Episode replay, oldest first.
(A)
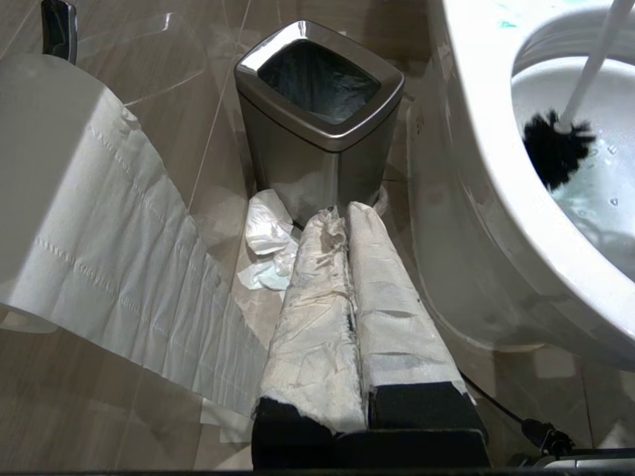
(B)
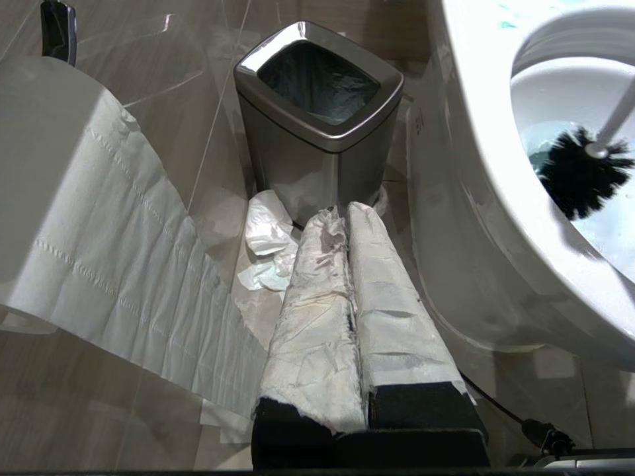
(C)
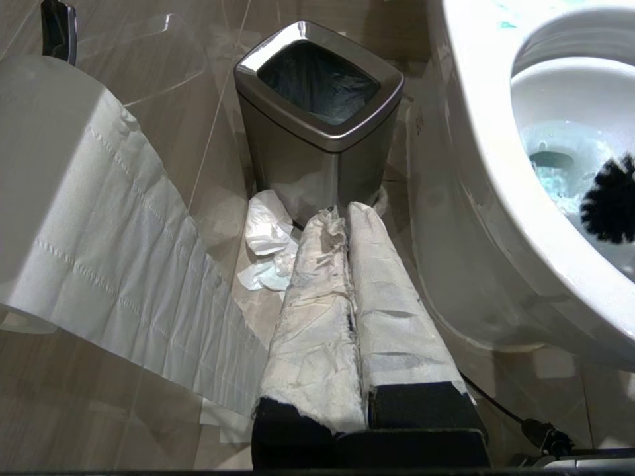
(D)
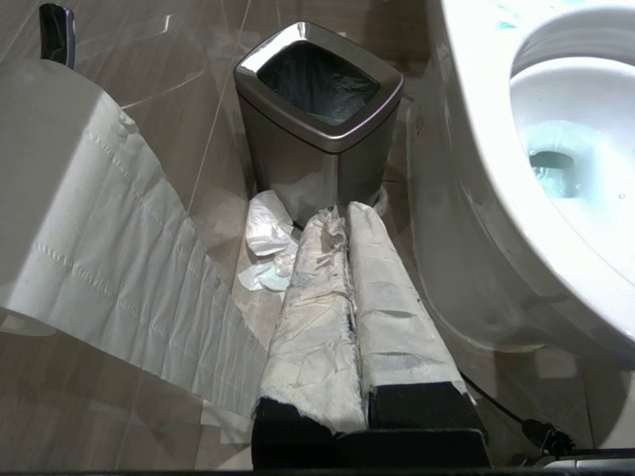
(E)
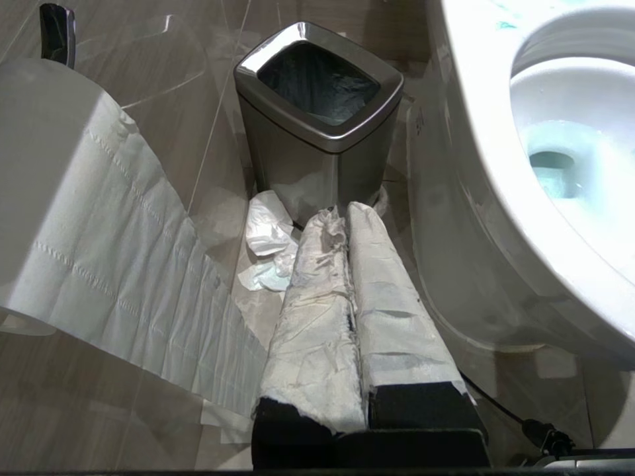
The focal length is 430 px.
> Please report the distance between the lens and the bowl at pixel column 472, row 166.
Maybe 17.2 in.
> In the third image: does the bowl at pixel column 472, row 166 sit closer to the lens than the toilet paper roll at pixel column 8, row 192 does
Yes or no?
no
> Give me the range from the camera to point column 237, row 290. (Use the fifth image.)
Maybe 32.0 in.
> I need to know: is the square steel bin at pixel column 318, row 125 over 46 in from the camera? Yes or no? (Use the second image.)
no
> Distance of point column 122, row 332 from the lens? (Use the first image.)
8.6 in or so.
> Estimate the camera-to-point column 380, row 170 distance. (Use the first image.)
Around 31.2 in.
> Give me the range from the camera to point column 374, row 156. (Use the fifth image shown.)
I'd estimate 27.9 in.
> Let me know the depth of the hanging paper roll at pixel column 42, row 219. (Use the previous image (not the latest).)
Around 6.4 in.
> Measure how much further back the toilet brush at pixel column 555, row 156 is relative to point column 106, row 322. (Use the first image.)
The gap is 16.9 in.
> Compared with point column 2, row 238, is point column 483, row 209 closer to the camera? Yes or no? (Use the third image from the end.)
no
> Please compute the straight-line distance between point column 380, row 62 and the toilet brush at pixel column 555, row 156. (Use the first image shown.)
They're about 11.3 in apart.
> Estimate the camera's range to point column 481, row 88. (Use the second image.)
Depth: 18.3 in.
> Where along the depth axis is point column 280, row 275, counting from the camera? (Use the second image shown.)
It's roughly 32.1 in from the lens.
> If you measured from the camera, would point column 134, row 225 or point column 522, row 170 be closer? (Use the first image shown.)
Point column 134, row 225.
